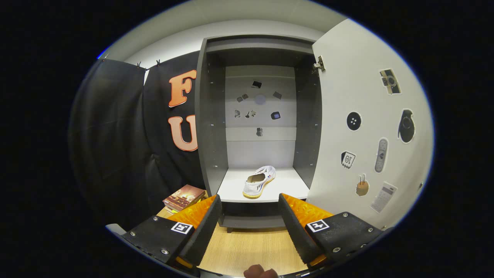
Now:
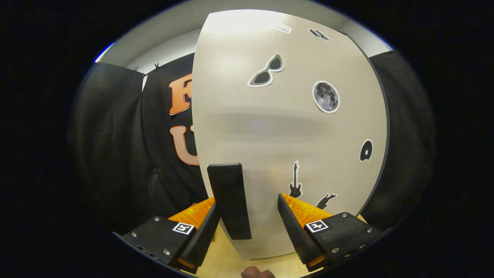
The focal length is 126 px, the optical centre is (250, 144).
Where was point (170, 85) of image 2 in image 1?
[170, 80]
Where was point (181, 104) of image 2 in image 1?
[180, 98]
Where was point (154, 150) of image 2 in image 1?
[153, 138]
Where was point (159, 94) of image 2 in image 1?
[159, 88]
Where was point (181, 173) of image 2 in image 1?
[175, 158]
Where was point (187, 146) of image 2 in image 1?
[183, 134]
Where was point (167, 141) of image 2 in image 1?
[165, 129]
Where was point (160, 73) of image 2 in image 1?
[161, 69]
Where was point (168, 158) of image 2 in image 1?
[165, 144]
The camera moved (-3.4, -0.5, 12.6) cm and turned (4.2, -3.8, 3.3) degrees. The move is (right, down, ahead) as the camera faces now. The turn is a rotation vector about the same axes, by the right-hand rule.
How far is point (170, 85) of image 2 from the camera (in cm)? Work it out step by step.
In image 1: (170, 80)
Lens distortion: too large to triangulate
Depth ≈ 71.6 cm
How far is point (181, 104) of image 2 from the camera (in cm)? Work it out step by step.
In image 1: (180, 98)
Lens distortion: too large to triangulate
Depth ≈ 71.9 cm
